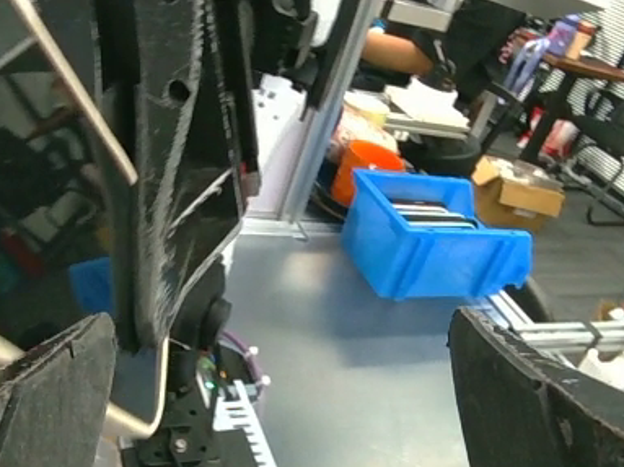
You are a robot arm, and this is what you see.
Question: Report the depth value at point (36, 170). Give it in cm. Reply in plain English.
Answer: Point (36, 170) lies at roughly 13.1 centimetres from the camera.

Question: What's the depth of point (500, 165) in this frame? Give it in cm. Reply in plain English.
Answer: In this image, the depth of point (500, 165) is roughly 324.4 centimetres.

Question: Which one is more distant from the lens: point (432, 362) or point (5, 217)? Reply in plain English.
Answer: Comparing point (5, 217) and point (432, 362), the more distant object is point (432, 362).

